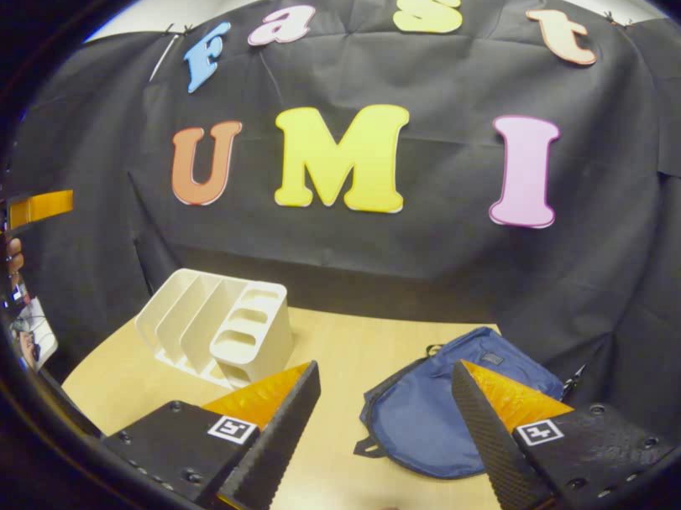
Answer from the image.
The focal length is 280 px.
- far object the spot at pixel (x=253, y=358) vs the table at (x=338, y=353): The table at (x=338, y=353).
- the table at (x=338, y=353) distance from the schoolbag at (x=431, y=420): 309 mm.
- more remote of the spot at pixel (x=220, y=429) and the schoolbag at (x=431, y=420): The schoolbag at (x=431, y=420).
